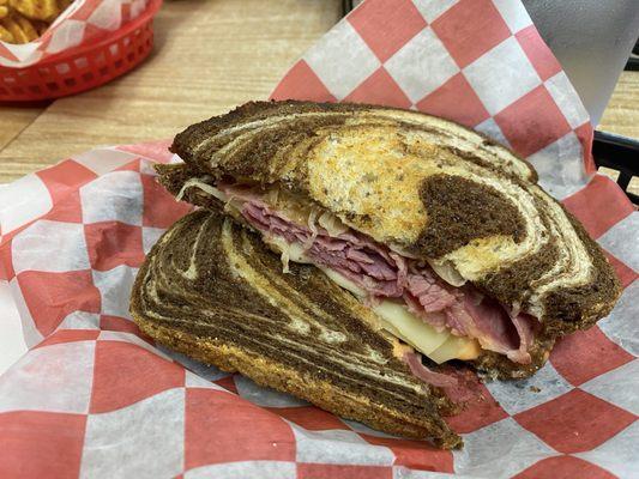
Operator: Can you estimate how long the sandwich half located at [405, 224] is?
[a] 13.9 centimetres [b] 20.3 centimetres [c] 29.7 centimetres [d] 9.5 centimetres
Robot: [a]
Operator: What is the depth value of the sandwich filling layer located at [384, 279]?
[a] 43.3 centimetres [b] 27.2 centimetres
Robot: [b]
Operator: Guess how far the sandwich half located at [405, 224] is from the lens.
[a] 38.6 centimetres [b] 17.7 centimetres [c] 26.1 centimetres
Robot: [c]
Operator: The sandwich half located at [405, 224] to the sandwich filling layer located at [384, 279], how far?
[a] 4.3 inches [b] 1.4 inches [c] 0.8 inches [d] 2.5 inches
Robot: [c]
